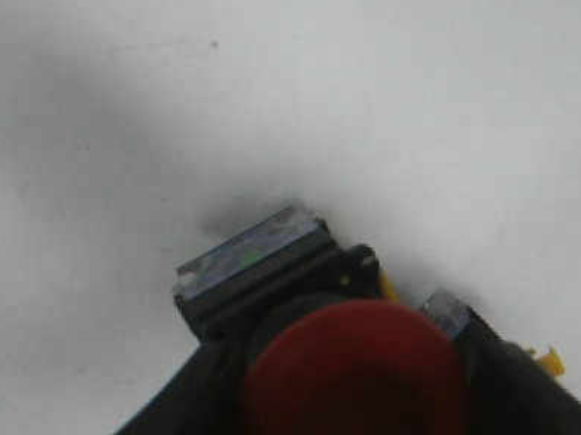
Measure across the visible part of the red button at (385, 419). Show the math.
Real size ≈ 3.5 cm
Edge pixels: (239, 419), (465, 419)
Size in pixels = 465 - 239 = 226 px
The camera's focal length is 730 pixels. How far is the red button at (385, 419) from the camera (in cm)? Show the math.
Distance from the camera = focal length · real size / size in pixels = 730 · 3.5 / 226 = 11.3 cm
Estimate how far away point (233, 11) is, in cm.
17.3
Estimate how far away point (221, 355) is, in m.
0.12
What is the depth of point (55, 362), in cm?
17.8
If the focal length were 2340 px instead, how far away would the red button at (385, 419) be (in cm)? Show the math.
Distance from the camera = focal length · real size / size in pixels = 2340 · 3.5 / 226 = 36.2 cm
